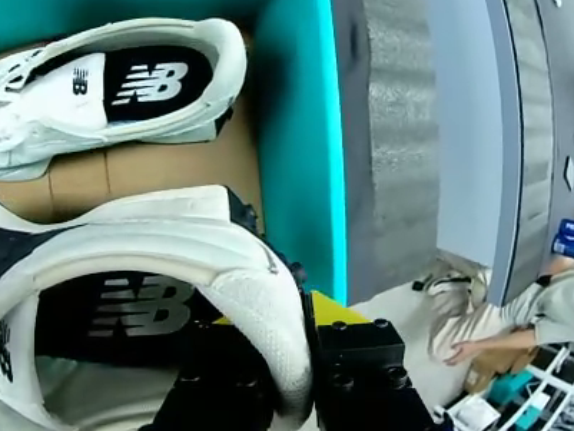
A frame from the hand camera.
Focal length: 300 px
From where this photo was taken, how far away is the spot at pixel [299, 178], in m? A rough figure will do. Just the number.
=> 0.20
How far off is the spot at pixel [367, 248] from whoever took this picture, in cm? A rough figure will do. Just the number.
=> 36
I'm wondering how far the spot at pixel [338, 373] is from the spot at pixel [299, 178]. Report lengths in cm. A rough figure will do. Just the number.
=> 15
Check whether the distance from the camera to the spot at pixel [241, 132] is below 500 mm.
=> Yep
